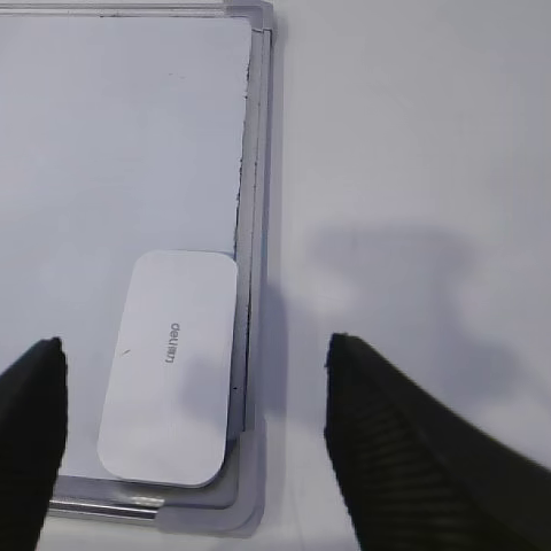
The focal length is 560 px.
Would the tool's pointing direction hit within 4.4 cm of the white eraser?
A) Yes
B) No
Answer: B) No
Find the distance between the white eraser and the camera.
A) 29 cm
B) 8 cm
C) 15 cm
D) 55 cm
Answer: A) 29 cm
